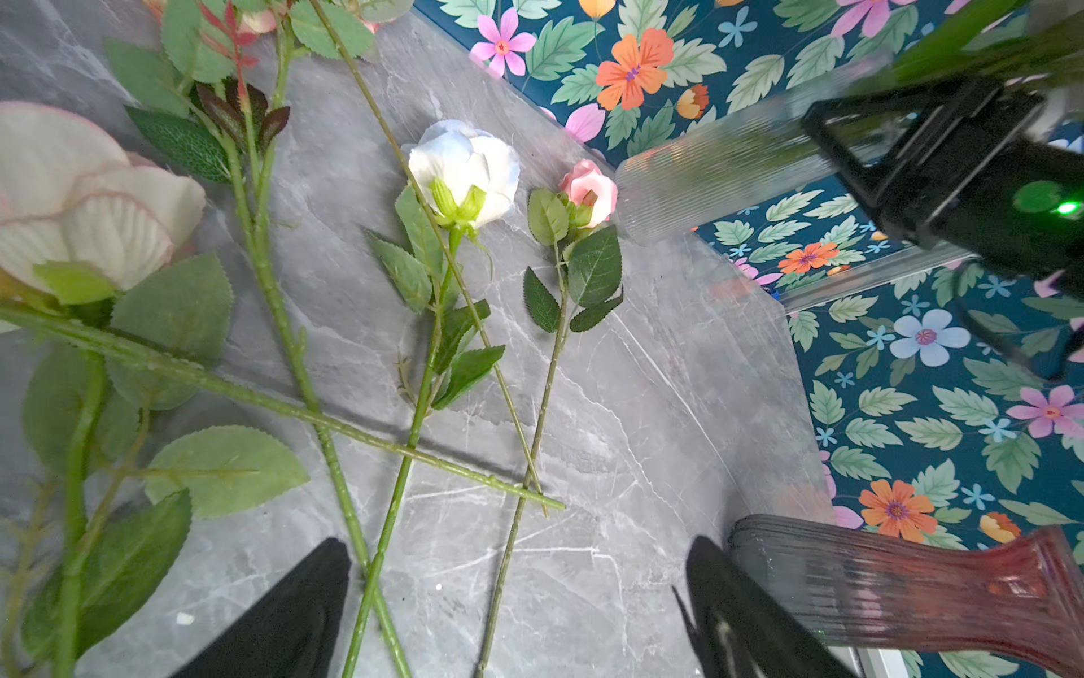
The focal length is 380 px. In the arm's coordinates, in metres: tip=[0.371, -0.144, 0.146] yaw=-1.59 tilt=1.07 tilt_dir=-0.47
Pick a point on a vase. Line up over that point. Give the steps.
Vase: pixel (871, 589)
Going straight down, the gripper lands at: (361, 544)
Gap right in the picture: about 0.394 m
Gap up in the picture: about -0.037 m
Picture right, in the arm's axes = (cos(yaw), sin(yaw)) = (cos(-1.59), sin(-1.59)) = (-0.019, -1.000)
Picture up, in the arm's axes = (-sin(yaw), cos(yaw)) = (1.000, -0.019)
Move = gap right * picture right + gap up * picture up = 0.394 * (-0.019, -1.000) + (-0.037) * (1.000, -0.019) = (-0.044, -0.393) m
Goal = tip + move = (0.371, -0.144) + (-0.044, -0.393) = (0.327, -0.537) m
Length of the move = sqrt((-0.044)^2 + (-0.393)^2) = 0.395 m
Lined up before the move (within 0.02 m)? 0.395 >= 0.02, so no
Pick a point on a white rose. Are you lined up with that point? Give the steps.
White rose: pixel (457, 153)
Going straight down, the gripper lands at: (361, 544)
Gap right in the picture: about 0.003 m
Gap up in the picture: about 0.200 m
Picture right, in the arm's axes = (cos(yaw), sin(yaw)) = (cos(-1.59), sin(-1.59)) = (-0.019, -1.000)
Picture up, in the arm's axes = (-sin(yaw), cos(yaw)) = (1.000, -0.019)
Move = gap right * picture right + gap up * picture up = 0.003 * (-0.019, -1.000) + 0.200 * (1.000, -0.019) = (0.200, -0.007) m
Goal = tip + move = (0.371, -0.144) + (0.200, -0.007) = (0.571, -0.151) m
Length of the move = sqrt(0.200^2 + (-0.007)^2) = 0.200 m
Lined up (within 0.02 m)? 0.200 >= 0.02, so no
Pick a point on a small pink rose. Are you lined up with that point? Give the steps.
Small pink rose: pixel (585, 179)
Going straight down, the gripper lands at: (361, 544)
Gap right in the picture: about 0.129 m
Gap up in the picture: about 0.269 m
Picture right, in the arm's axes = (cos(yaw), sin(yaw)) = (cos(-1.59), sin(-1.59)) = (-0.019, -1.000)
Picture up, in the arm's axes = (-sin(yaw), cos(yaw)) = (1.000, -0.019)
Move = gap right * picture right + gap up * picture up = 0.129 * (-0.019, -1.000) + 0.269 * (1.000, -0.019) = (0.267, -0.134) m
Goal = tip + move = (0.371, -0.144) + (0.267, -0.134) = (0.638, -0.278) m
Length of the move = sqrt(0.267^2 + (-0.134)^2) = 0.299 m
Lined up (within 0.02 m)? 0.299 >= 0.02, so no
